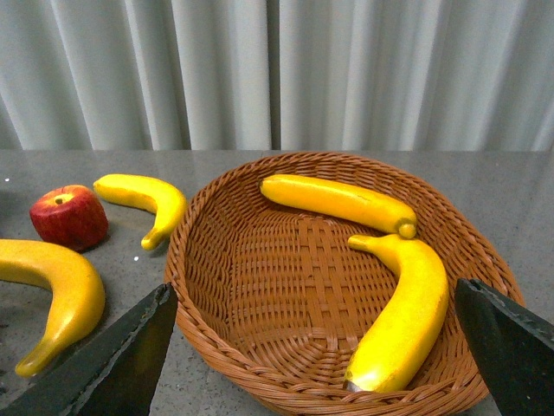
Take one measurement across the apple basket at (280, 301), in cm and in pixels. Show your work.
Actual size ≈ 24.5 cm
Edge pixels: (170, 281), (517, 286)
Apparent size = √((517 − 170)² + (286 − 281)²) = 347 px
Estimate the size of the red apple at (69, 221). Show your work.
Actual size ≈ 7.3 cm
Edge pixels: (56, 189), (82, 250)
Apparent size = √((82 − 56)² + (250 − 189)²) = 66 px
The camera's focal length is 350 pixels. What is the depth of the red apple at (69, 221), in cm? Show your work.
Depth = focal length × actual size / apparent size = 350 × 7.3 / 66 = 38.7 cm
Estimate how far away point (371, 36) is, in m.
0.562
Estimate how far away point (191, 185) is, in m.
0.535
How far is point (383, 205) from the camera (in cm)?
35.8
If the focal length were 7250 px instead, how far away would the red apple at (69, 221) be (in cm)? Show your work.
Depth = focal length × actual size / apparent size = 7250 × 7.3 / 66 = 801.9 cm
